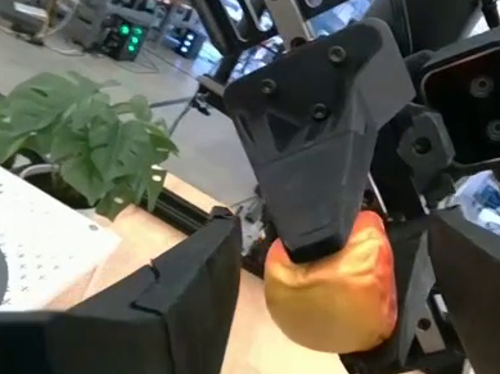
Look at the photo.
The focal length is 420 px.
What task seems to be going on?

A robot seems to be grasping or handing over a piece of fruit.

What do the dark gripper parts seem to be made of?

Black plastic, with metal screws

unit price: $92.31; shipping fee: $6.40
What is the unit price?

$92.31

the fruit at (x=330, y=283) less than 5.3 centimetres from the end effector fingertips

yes

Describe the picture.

A black robotic gripper holds a red and yellow fruit-like object above a light wooden surface, with a leafy green plant to the left.

